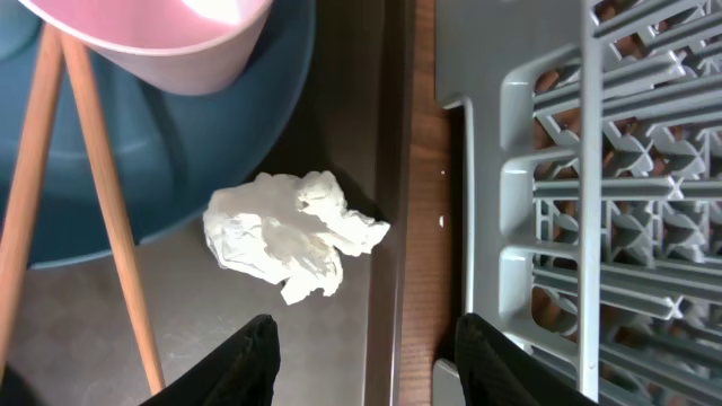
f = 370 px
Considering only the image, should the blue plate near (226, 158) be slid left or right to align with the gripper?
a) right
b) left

a)

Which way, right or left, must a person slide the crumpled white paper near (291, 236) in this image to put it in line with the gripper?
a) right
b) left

a)

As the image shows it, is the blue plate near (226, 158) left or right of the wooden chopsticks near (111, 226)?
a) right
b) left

a)

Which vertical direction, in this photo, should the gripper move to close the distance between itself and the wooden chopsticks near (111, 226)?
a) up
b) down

a)

